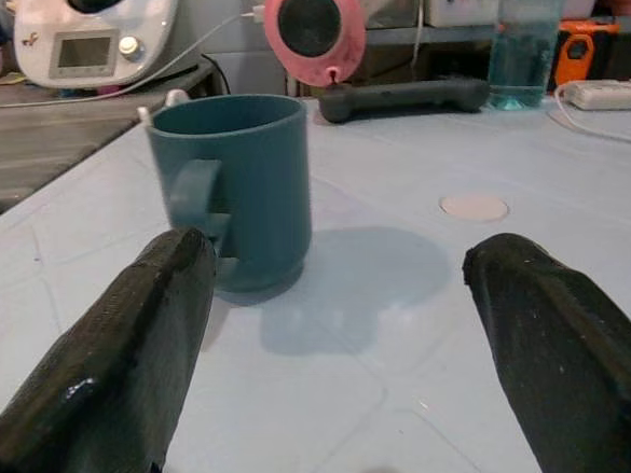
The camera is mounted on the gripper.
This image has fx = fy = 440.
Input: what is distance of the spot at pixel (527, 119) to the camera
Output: 48.9 cm
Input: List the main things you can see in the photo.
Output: Teal mug, pink round object, dark handle-like object, clear container, orange object, white device with a screen, white cable, table
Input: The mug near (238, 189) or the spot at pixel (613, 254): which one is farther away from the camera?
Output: the spot at pixel (613, 254)
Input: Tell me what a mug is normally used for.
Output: Drinking hot beverages
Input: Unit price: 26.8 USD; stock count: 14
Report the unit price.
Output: 26.8 USD
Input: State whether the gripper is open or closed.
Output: The gripper is open.
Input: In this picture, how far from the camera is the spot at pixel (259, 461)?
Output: 15.3 cm
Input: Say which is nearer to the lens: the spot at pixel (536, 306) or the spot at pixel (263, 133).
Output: the spot at pixel (536, 306)
